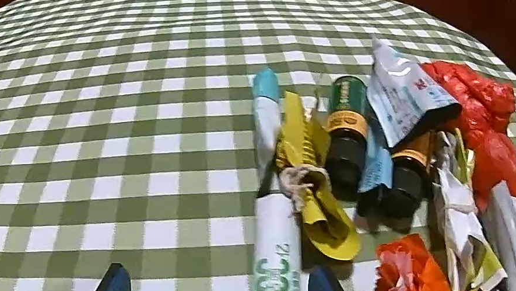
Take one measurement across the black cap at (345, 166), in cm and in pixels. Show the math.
True size: about 1.8 cm
Edge pixels: (325, 162), (363, 171)
Apparent size = sqrt((363 - 325)^2 + (171 - 162)^2) = 39 px
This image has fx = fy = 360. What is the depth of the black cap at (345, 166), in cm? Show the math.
Distance from the camera = focal length * true size / apparent size = 360 * 1.8 / 39 = 16.6 cm
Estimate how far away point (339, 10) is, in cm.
35.3
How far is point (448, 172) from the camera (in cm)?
14.4
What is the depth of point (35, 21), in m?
0.36
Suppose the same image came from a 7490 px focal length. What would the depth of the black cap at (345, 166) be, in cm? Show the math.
Distance from the camera = focal length * true size / apparent size = 7490 * 1.8 / 39 = 345.7 cm
